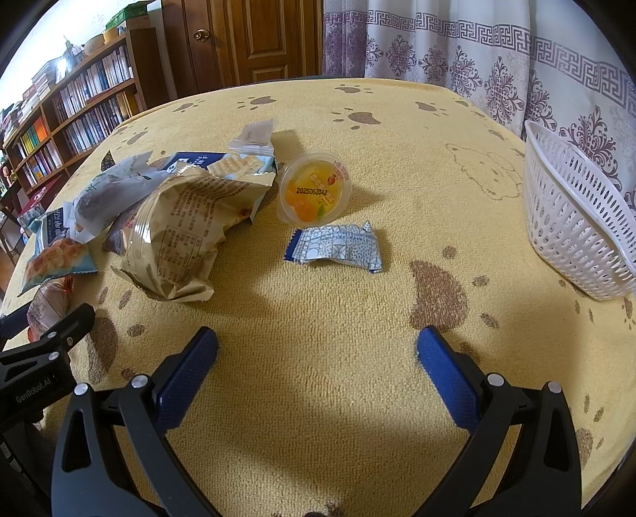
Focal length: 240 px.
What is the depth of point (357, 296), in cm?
12.3
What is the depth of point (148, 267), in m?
0.096
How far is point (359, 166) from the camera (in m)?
0.191
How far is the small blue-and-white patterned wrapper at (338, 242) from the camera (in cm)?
13.4
